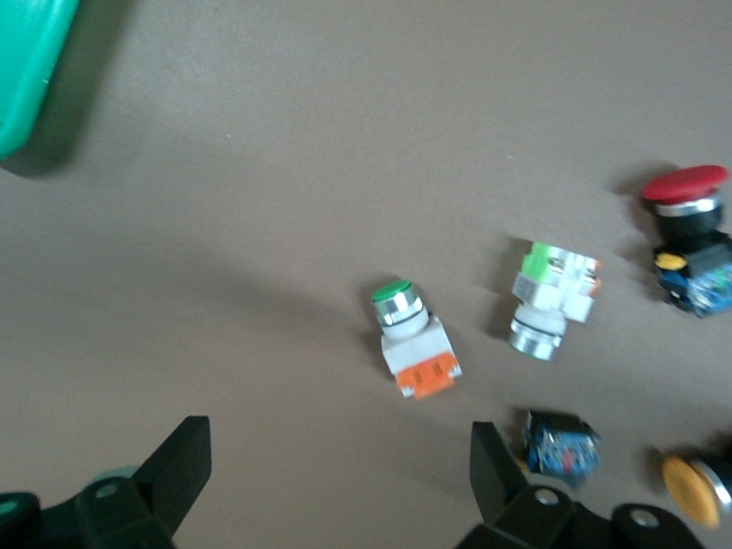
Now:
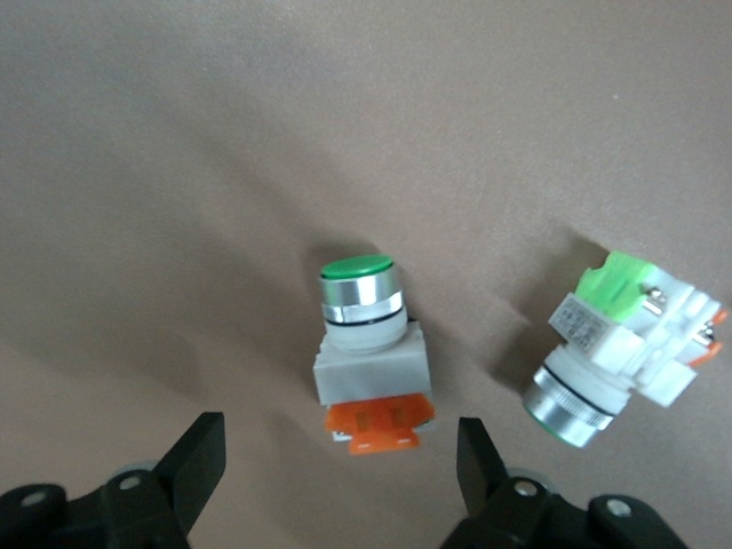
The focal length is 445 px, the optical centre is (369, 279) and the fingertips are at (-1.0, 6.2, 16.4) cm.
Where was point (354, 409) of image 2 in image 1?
[412, 371]
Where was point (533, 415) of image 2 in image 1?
[516, 349]
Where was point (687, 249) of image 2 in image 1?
[579, 229]
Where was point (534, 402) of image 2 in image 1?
[514, 341]
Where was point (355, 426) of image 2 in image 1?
[414, 381]
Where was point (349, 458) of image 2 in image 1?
[416, 402]
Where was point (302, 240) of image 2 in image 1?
[352, 283]
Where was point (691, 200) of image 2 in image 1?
[571, 201]
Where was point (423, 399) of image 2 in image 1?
[450, 355]
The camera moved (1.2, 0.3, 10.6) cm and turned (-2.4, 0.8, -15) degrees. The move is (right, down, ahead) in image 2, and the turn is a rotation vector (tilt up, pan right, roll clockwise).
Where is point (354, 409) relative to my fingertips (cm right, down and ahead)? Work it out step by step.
Same point in image 1: (412, 371)
Lens distortion: small
Corrected for the turn = (412, 371) rotated by (2.4, -0.8, 15) degrees = (383, 359)
Shift in y = 359 - 409 = -50 px
Pixels from centre = 359 - 279 = 80 px
Depth = (focal length × move down - pixels from centre × move ahead) / shift = (445 × 0.3 - 80 × 10.6) / (-50) = (133.5 - 848) / (-50) = -714.5 / (-50) = 14.3 cm
Right of the camera = (x - centre x) × depth / focal length = (354 - 369) × 14.3 / 445 = -0.5 cm
Down from the camera = (y - centre y) × depth / focal length = (409 - 279) × 14.3 / 445 = 4.2 cm
From the fingertips = (right, down, depth) - fingertips = (-0.5, 4.2, 14.3) - (-1.0, 6.2, 16.4) = (0.5, -2.0, -2.1) cm
Would the fingertips close on that exact spot? no
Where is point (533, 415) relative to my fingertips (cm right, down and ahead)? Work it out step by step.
Same point in image 1: (516, 349)
Lens distortion: small
Corrected for the turn = (516, 349) rotated by (2.4, -0.8, 15) degrees = (488, 364)
Shift in y = 364 - 415 = -51 px
Pixels from centre = 364 - 279 = 85 px
Depth = (focal length × move down - pixels from centre × move ahead) / shift = (445 × 0.3 - 85 × 10.6) / (-51) = (133.5 - 901) / (-51) = -767.5 / (-51) = 15.0 cm
Right of the camera = (x - centre x) × depth / focal length = (533 - 369) × 15.0 / 445 = 5.5 cm
Down from the camera = (y - centre y) × depth / focal length = (415 - 279) × 15.0 / 445 = 4.6 cm
From the fingertips = (right, down, depth) - fingertips = (5.5, 4.6, 15.0) - (-1.0, 6.2, 16.4) = (6.5, -1.6, -1.4) cm
Would the fingertips close on that exact spot? no
